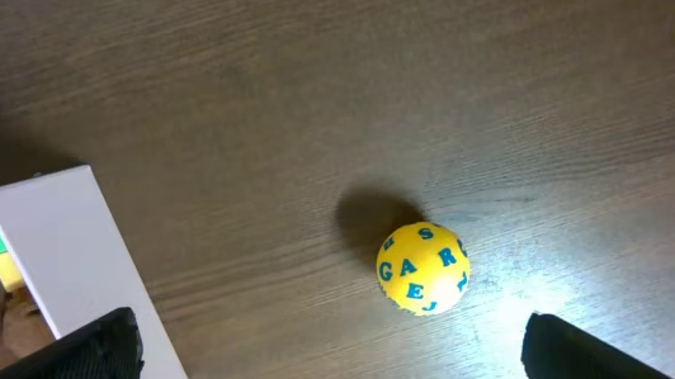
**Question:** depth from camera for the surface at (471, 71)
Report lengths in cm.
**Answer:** 30.9

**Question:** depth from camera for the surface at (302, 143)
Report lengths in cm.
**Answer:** 30.5

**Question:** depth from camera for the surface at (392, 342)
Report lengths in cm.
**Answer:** 34.3

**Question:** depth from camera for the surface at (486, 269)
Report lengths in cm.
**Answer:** 34.0

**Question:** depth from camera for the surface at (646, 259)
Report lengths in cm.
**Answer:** 35.4

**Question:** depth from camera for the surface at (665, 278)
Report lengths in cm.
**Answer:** 35.9

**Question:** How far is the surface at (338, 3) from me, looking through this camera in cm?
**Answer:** 29.0

